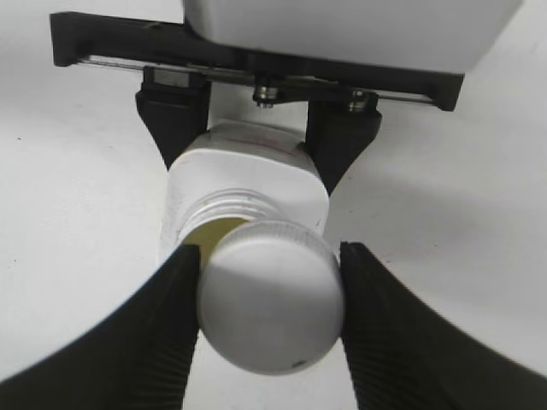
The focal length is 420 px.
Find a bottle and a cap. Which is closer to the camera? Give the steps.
Bottle: pixel (248, 196), depth: about 13.6 cm
Cap: pixel (270, 296), depth: about 10.8 cm
Depths: 10.8 < 13.6
Closer to the camera: cap
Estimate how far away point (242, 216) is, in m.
0.126
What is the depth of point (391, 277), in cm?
9.8
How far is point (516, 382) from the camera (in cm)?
6.0
